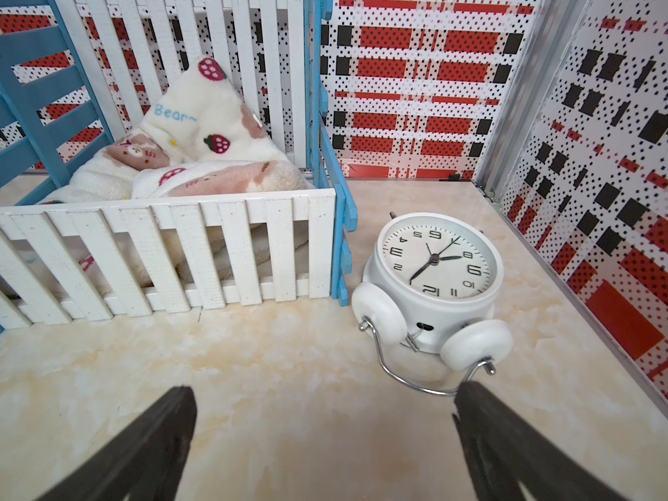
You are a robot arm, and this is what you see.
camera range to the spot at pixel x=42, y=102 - 276 mm
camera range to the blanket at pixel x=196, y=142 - 369 mm
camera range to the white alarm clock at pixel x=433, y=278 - 231 mm
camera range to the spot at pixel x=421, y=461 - 178 mm
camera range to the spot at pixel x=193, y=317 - 240 mm
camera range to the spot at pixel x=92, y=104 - 352 mm
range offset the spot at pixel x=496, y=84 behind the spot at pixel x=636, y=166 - 122 mm
